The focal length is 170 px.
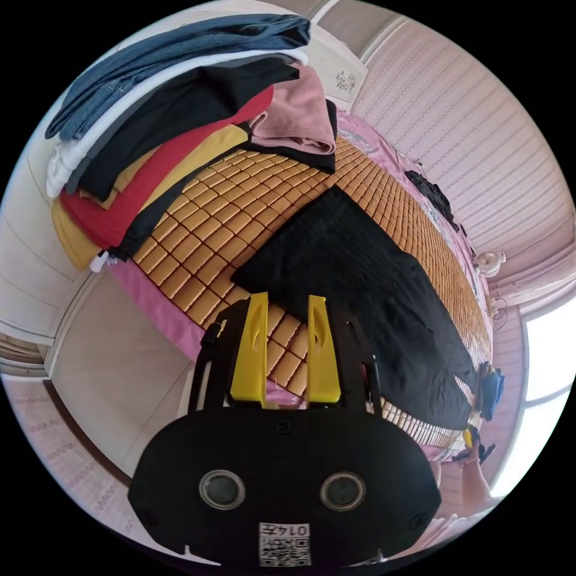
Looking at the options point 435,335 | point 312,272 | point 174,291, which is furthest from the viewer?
point 435,335

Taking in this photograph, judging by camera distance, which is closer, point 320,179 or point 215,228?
point 215,228

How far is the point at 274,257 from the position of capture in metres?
0.236

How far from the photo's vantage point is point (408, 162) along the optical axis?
96.8 cm

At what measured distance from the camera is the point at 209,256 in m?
0.209

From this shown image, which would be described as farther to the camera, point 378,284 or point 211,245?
point 378,284

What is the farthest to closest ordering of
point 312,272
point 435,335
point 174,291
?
point 435,335, point 312,272, point 174,291

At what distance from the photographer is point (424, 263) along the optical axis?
0.416m

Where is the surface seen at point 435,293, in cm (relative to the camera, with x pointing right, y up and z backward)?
(43.6, 0.2, -39.1)

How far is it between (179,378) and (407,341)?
78.4 cm

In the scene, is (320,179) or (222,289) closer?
(222,289)

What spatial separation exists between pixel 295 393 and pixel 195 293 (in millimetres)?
178

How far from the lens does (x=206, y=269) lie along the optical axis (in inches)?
7.97

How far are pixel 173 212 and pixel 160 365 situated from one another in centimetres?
65.1

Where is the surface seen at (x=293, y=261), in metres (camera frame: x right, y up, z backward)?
(0.005, 0.046, -0.243)

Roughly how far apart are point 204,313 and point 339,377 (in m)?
0.174

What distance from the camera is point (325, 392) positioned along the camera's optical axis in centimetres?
6.1

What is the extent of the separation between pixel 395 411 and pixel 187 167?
1.714 feet

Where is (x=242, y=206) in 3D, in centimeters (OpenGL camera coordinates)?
(-7.8, 14.2, -24.9)

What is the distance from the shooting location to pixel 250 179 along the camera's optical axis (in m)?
0.275

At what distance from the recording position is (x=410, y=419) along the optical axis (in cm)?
24.3

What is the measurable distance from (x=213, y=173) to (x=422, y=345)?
1.798ft

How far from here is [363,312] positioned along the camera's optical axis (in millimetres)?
257
